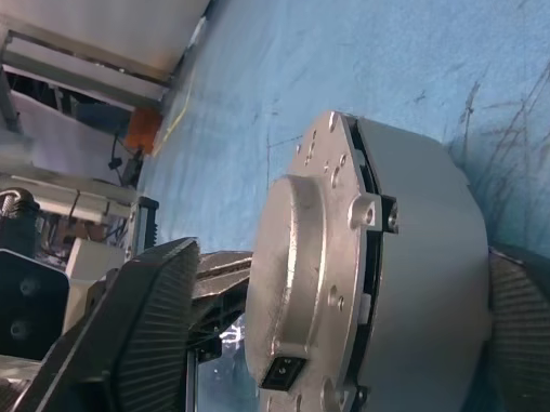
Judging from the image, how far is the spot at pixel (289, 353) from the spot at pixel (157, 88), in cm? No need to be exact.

about 104 cm

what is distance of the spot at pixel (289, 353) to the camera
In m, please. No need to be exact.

about 0.09 m

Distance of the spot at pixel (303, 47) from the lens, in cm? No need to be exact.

about 28 cm

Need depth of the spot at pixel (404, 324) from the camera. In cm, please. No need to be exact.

about 8 cm

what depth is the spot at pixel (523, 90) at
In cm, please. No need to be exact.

about 11 cm

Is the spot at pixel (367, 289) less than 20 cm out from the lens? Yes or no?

yes

